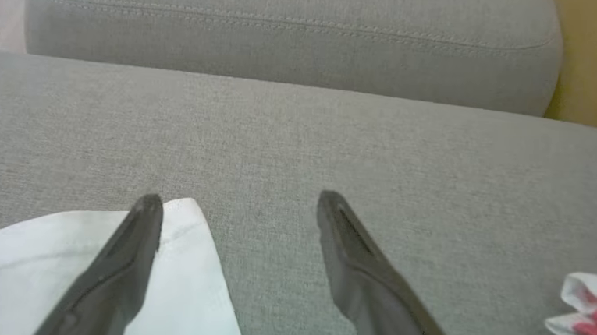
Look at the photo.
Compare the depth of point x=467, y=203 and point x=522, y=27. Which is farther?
Point x=522, y=27 is more distant.
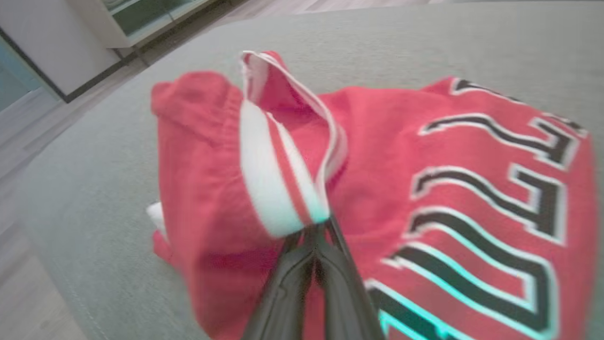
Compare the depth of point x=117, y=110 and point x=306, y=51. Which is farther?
Point x=117, y=110 is more distant.
